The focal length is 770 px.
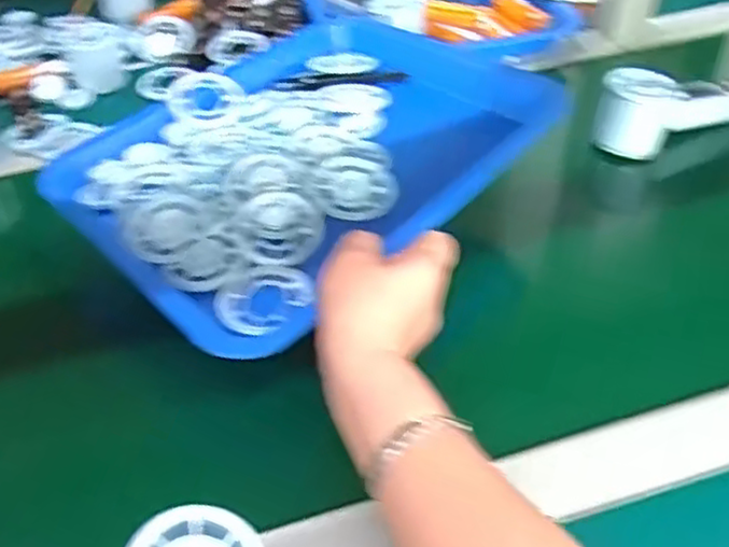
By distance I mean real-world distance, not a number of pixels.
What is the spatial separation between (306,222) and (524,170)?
23.2 centimetres

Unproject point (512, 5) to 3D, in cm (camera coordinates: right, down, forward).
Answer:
(15.2, -27.7, 79.8)

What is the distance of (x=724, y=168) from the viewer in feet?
2.374

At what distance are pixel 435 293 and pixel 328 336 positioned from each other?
0.073m

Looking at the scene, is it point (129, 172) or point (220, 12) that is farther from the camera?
point (220, 12)

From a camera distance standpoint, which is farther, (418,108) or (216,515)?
(418,108)

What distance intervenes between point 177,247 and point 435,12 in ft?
1.346

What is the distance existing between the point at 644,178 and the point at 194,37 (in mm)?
480

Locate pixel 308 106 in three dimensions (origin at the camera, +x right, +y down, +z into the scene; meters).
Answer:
(-0.046, -0.138, 0.624)

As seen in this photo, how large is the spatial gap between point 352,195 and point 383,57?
0.183 m

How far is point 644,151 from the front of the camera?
66.7cm

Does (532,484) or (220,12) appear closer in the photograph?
(532,484)

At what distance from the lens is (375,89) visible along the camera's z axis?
0.638 m

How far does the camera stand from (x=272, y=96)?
63.4 cm

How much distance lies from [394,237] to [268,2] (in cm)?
47.8

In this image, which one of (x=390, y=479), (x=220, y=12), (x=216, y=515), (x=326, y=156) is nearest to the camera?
(x=216, y=515)

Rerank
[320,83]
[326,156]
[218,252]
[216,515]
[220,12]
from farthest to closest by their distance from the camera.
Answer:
1. [220,12]
2. [320,83]
3. [326,156]
4. [218,252]
5. [216,515]

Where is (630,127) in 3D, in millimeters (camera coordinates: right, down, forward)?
(223, -123, 660)

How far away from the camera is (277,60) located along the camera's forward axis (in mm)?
673

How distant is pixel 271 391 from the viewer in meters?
0.549

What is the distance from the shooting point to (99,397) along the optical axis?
552 mm

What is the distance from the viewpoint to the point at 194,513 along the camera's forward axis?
32.6 cm

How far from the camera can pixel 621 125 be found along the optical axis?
25.99 inches
